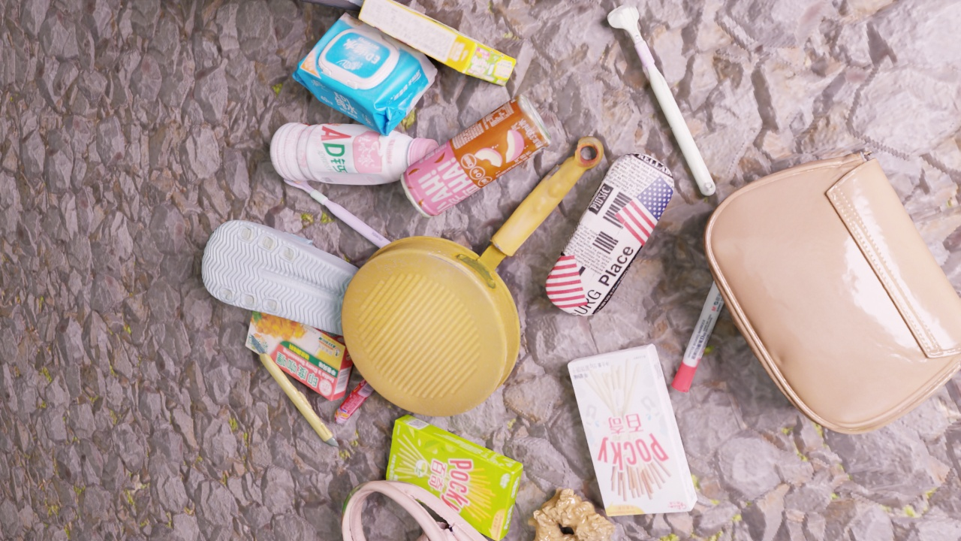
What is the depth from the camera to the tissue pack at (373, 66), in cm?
73.0
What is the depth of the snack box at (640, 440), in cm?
66.4
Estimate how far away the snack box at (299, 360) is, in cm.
86.3
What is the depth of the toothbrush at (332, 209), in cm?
81.3
